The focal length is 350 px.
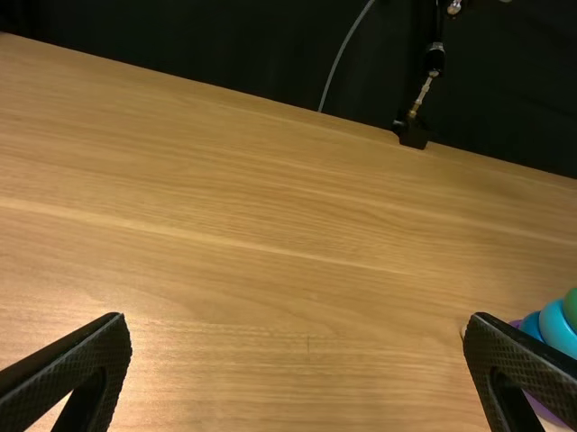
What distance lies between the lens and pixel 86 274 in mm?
248

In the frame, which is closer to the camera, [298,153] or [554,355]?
[554,355]

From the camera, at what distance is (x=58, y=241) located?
262mm

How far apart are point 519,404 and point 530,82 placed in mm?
794

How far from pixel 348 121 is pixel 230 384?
49.5 centimetres

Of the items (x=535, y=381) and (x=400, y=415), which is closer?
(x=535, y=381)

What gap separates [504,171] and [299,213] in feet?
1.512

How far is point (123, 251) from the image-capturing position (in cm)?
27.2

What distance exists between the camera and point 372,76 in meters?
0.634

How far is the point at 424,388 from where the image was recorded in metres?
0.250

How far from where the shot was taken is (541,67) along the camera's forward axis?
0.657 meters

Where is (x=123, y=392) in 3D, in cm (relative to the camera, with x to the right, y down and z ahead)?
(-9.5, 10.1, 19.6)

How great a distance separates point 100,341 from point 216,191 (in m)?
0.295

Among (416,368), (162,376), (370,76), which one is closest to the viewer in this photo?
(162,376)

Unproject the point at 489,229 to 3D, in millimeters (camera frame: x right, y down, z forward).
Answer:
(256, 19, 452)

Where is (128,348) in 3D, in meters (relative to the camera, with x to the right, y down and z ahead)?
(-0.038, 0.031, 0.081)

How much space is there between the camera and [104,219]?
0.956ft

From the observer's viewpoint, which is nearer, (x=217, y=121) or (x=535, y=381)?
(x=535, y=381)

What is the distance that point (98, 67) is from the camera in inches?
19.98

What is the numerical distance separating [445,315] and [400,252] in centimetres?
7.7

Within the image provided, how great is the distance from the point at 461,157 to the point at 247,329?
53.2 cm

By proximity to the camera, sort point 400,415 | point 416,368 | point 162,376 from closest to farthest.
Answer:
point 162,376 < point 400,415 < point 416,368

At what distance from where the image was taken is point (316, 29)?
1.933ft
